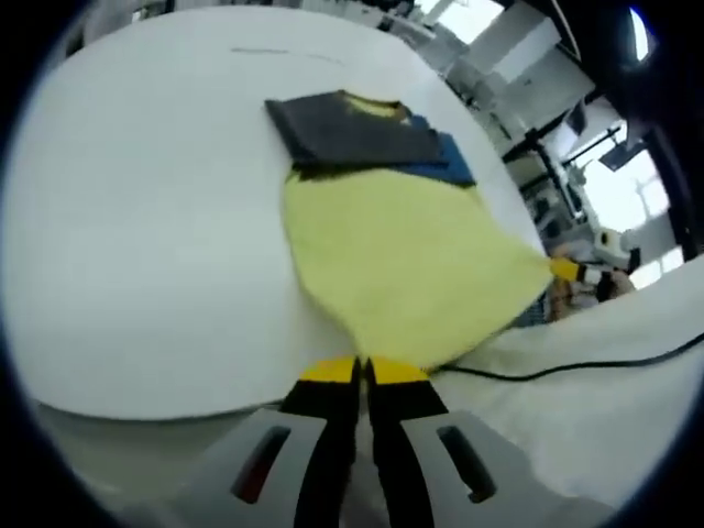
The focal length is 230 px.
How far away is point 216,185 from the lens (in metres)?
0.194

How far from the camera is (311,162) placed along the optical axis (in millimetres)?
234

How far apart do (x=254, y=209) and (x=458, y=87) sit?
3715 mm

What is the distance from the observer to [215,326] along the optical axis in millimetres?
158

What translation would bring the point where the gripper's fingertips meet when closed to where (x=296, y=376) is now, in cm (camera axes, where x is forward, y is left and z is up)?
(4.9, 5.2, -4.8)

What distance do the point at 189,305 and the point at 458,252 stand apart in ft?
1.035

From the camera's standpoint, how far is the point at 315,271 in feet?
0.700

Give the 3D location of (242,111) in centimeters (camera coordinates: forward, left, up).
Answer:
(23.6, 15.7, 19.6)

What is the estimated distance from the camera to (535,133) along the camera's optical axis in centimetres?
59.2

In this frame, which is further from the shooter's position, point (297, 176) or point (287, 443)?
point (297, 176)

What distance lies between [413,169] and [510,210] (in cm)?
31.8

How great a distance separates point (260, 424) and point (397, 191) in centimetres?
29.5

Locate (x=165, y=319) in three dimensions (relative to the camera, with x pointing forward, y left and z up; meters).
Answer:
(0.137, 0.161, -0.050)

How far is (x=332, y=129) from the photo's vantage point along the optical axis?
0.279 metres

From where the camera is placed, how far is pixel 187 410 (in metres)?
0.119

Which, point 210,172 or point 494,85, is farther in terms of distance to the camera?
point 494,85

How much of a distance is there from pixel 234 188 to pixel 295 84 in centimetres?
24.1

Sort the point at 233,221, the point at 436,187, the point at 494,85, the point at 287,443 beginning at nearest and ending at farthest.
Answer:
the point at 287,443, the point at 233,221, the point at 436,187, the point at 494,85

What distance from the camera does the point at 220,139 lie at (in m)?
0.211

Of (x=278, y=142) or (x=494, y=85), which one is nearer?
(x=278, y=142)

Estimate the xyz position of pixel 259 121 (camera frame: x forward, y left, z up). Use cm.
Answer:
(24.2, 13.1, 17.6)

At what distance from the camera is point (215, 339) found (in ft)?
0.505

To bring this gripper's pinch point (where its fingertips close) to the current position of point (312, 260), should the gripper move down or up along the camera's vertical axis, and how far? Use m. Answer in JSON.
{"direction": "up", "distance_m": 0.050}

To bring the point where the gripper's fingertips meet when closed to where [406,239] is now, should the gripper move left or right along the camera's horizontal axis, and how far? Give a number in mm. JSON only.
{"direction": "right", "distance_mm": 57}

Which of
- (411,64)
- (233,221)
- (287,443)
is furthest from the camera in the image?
(411,64)

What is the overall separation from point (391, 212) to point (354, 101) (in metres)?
0.227

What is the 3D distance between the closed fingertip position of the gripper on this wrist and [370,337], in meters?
0.086
